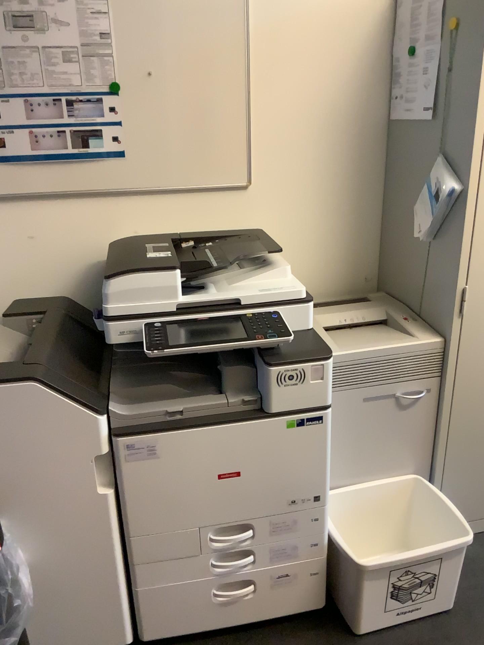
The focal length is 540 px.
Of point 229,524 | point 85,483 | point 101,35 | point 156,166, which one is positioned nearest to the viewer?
point 85,483

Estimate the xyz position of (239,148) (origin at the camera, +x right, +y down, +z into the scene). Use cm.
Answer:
(0, -57, 183)

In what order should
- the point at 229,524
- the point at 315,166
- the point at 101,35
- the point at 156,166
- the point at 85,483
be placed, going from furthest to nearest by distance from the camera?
1. the point at 315,166
2. the point at 156,166
3. the point at 101,35
4. the point at 229,524
5. the point at 85,483

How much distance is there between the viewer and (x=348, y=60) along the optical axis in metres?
1.83

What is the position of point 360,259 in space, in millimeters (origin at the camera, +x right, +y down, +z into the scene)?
(466, -218, 2086)

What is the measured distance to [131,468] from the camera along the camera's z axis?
1.39 metres

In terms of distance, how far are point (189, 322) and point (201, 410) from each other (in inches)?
9.3

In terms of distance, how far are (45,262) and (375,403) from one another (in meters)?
1.20

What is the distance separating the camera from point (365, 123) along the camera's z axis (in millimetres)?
1910

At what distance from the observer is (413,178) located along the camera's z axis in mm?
1812

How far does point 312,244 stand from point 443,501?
1.00 m

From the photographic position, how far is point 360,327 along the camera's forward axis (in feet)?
5.95

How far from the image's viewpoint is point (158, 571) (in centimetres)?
151

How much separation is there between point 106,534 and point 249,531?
1.32 ft

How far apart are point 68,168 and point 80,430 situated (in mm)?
870

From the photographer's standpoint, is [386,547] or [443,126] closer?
[443,126]

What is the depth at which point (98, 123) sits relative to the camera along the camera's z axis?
1.69 m

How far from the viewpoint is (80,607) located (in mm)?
1506

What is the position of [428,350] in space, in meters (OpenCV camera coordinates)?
(0.60, 0.11, 1.72)

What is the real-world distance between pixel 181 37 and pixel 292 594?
1.76 metres

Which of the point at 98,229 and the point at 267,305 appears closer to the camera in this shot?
the point at 267,305

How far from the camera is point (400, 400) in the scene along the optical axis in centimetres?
176
